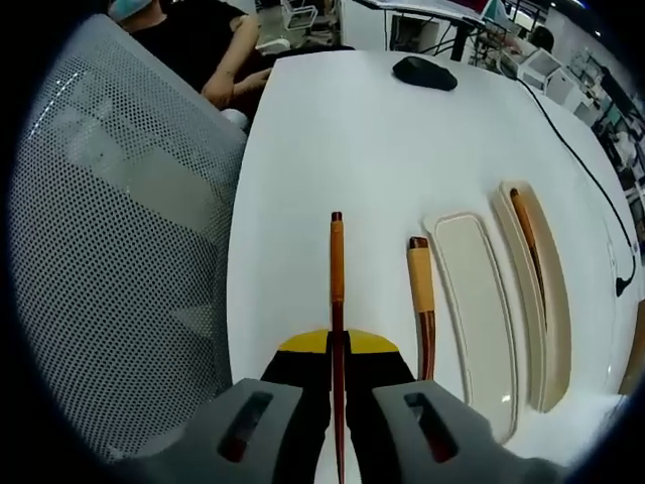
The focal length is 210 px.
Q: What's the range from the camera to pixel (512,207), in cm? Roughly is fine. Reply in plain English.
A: The distance from the camera to pixel (512,207) is 14 centimetres.
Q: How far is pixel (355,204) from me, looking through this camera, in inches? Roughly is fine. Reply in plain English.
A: The depth of pixel (355,204) is 7 inches.
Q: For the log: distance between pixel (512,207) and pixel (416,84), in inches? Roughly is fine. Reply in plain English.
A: The segment joining pixel (512,207) and pixel (416,84) has a length of 9 inches.
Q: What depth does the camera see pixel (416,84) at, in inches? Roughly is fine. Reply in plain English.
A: Pixel (416,84) is at a depth of 9 inches.
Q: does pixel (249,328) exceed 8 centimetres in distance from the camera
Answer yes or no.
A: yes
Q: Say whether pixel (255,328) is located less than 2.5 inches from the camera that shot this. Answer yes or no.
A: no
